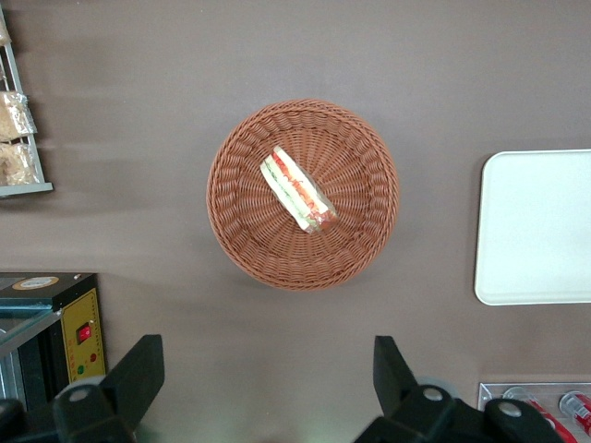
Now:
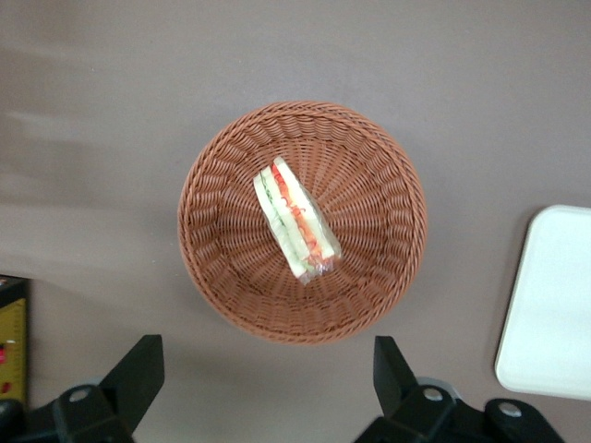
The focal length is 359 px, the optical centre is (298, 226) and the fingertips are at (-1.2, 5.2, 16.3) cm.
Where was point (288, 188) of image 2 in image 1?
[288, 168]
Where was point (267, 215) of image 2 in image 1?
[274, 190]
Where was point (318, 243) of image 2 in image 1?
[315, 203]
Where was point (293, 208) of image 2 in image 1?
[293, 181]
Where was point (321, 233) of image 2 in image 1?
[317, 196]
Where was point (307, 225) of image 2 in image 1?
[305, 192]
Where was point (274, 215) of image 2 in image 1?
[280, 189]
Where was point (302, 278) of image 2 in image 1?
[307, 230]
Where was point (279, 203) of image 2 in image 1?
[282, 180]
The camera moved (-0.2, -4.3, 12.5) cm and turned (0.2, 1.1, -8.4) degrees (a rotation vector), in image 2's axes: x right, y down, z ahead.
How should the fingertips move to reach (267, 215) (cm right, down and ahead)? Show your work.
In image 1: (274, 190)
Lens distortion: small
With the camera's turn undone = (274, 190) rotated by (-0.2, -1.1, 8.4) degrees = (273, 188)
Shift in y = 188 − 215 = -27 px
Pixels from centre = 188 − 226 = -38 px
Depth = (focal length × move down − pixels from centre × move ahead) / shift = (359 × (-4.3) − (-38) × 12.5) / (-27) = (-1543.7 − (-475)) / (-27) = -1068.7 / (-27) = 39.6 cm
Right of the camera = (x − centre x) × depth / focal length = (267 − 298) × 39.6 / 359 = -3.4 cm
Down from the camera = (y − centre y) × depth / focal length = (215 − 226) × 39.6 / 359 = -1.2 cm
From the fingertips = (right, down, depth) − fingertips = (-3.4, -1.2, 39.6) − (-1.2, 5.2, 16.3) = (-2.2, -6.4, 23.3) cm
Between the fingers? no
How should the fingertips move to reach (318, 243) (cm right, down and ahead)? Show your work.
In image 1: (315, 203)
Lens distortion: small
With the camera's turn undone = (315, 203) rotated by (-0.2, -1.1, 8.4) degrees = (311, 206)
Shift in y = 206 − 243 = -37 px
Pixels from centre = 206 − 226 = -20 px
Depth = (focal length × move down − pixels from centre × move ahead) / shift = (359 × (-4.3) − (-20) × 12.5) / (-37) = (-1543.7 − (-250)) / (-37) = -1293.7 / (-37) = 35.0 cm
Right of the camera = (x − centre x) × depth / focal length = (318 − 298) × 35.0 / 359 = 1.9 cm
Down from the camera = (y − centre y) × depth / focal length = (243 − 226) × 35.0 / 359 = 1.7 cm
From the fingertips = (right, down, depth) − fingertips = (1.9, 1.7, 35.0) − (-1.2, 5.2, 16.3) = (3.1, -3.5, 18.7) cm
Between the fingers? no
